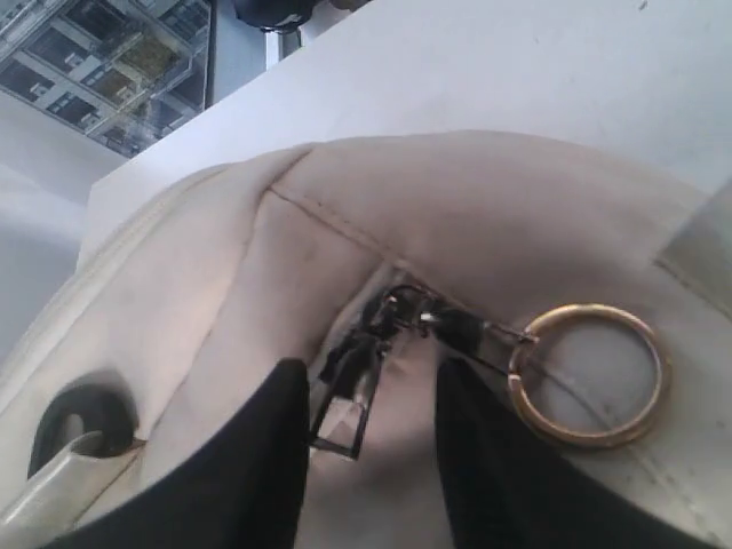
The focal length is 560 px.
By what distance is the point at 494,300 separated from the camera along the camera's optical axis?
0.392ft

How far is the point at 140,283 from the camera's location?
148mm

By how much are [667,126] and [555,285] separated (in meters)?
0.167

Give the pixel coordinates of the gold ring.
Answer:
[589,372]

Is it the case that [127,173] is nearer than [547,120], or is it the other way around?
[547,120]

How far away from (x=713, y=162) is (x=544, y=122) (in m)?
0.077

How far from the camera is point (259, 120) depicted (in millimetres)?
440

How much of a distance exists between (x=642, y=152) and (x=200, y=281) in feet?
0.652

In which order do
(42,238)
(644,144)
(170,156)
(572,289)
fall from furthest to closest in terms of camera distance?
(42,238) > (170,156) > (644,144) > (572,289)

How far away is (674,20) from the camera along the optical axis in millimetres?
266

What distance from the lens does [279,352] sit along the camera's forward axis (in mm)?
124

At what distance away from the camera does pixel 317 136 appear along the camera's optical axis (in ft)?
1.264

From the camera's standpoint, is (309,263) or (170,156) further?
(170,156)

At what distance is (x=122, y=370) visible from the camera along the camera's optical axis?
0.498ft

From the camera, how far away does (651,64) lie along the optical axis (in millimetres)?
262

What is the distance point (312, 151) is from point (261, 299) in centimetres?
3.6

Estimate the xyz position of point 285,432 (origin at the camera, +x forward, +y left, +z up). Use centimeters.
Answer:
(9.8, 1.4, -3.2)

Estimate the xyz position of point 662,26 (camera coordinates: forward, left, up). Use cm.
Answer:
(26.8, -14.0, 10.5)
